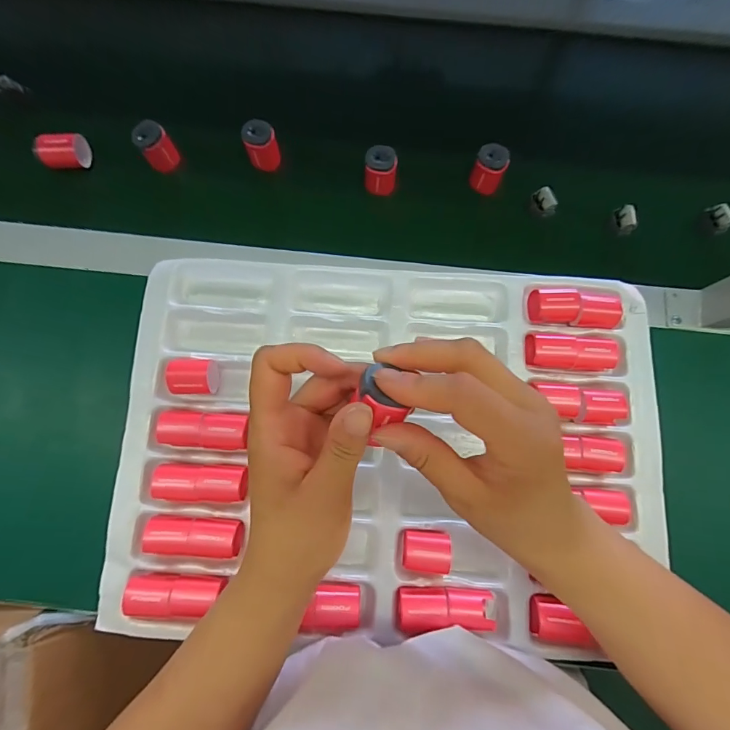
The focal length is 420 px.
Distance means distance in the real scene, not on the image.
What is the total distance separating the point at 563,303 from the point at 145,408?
1.236 ft

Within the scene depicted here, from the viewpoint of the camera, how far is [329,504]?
0.679 ft

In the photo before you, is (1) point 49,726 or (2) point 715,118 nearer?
(1) point 49,726

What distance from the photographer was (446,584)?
33.5 cm

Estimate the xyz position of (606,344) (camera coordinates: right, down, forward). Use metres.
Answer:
(0.209, -0.018, 0.360)

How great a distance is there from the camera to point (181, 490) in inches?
13.20

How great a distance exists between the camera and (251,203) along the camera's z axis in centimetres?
134.9

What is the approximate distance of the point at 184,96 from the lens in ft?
3.678

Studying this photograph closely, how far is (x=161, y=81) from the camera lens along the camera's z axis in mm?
1078

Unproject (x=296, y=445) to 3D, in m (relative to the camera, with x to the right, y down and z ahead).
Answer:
(-0.037, 0.044, 0.225)

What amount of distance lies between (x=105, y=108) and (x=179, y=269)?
39.36 inches

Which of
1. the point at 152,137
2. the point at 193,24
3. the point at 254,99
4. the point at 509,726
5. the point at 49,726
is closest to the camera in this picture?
the point at 509,726

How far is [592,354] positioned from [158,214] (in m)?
1.263

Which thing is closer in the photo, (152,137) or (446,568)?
(446,568)

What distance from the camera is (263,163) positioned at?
0.424 meters

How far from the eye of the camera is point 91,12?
0.947 m

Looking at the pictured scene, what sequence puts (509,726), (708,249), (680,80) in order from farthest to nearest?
(680,80), (708,249), (509,726)

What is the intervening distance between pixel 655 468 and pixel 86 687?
1.629ft

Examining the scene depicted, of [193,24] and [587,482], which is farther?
[193,24]

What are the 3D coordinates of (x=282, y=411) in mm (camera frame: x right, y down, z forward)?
(-44, 25, 224)

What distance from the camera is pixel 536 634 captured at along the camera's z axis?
0.324 m

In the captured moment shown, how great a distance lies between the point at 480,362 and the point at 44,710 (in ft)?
1.320

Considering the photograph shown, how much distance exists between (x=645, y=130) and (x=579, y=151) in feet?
0.253
